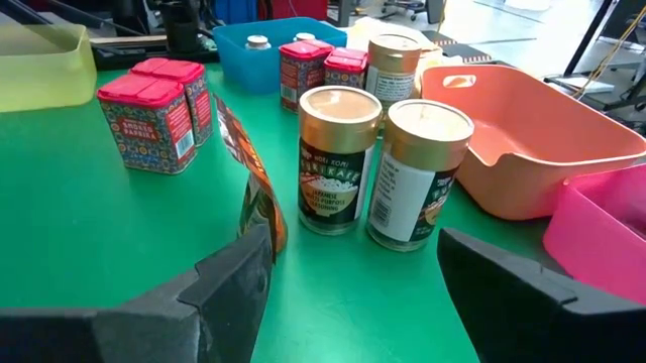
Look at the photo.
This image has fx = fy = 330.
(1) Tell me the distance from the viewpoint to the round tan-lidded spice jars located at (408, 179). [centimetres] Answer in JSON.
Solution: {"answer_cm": 22.0}
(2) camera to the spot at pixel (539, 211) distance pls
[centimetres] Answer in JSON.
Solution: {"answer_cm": 29.2}
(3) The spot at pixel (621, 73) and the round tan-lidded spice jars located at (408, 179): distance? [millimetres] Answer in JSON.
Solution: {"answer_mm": 4021}
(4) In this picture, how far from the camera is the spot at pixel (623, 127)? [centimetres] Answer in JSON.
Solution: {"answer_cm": 30.4}
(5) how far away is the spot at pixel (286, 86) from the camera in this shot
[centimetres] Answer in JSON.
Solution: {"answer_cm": 42.5}
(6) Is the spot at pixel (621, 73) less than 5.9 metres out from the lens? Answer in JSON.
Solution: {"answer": true}
